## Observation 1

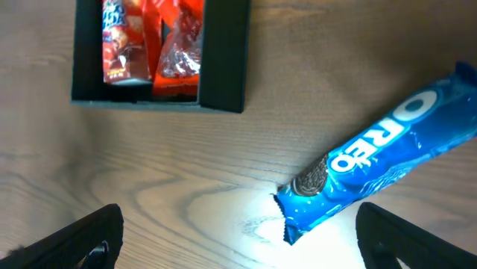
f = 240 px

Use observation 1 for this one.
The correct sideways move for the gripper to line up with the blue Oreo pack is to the right.
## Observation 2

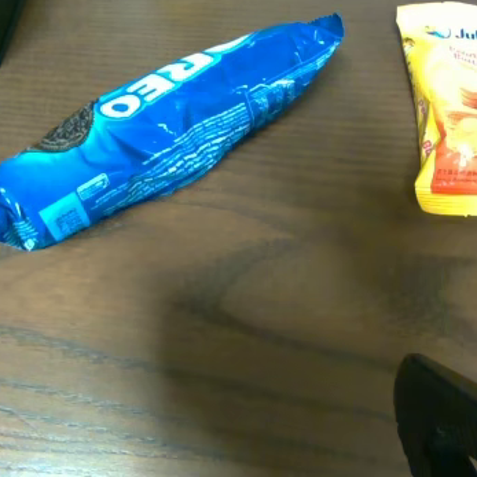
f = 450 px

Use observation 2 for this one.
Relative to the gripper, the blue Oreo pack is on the left.
